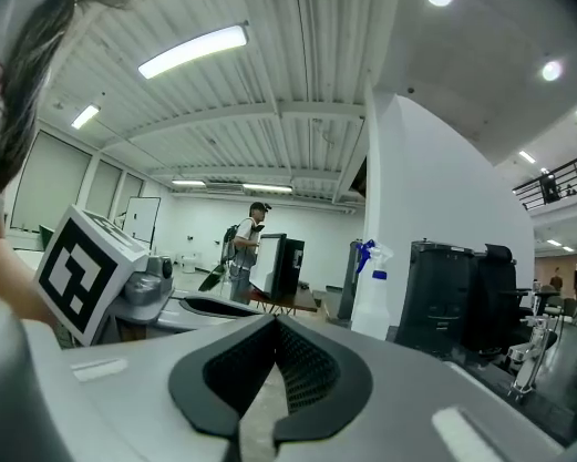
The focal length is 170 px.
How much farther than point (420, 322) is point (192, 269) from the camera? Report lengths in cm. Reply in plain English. 332.2 cm farther.
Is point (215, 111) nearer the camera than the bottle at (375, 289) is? no
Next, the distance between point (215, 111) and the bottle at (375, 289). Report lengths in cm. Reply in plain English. It comes to 265.2 cm.
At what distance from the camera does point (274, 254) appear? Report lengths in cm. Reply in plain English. The depth is 109.4 cm.
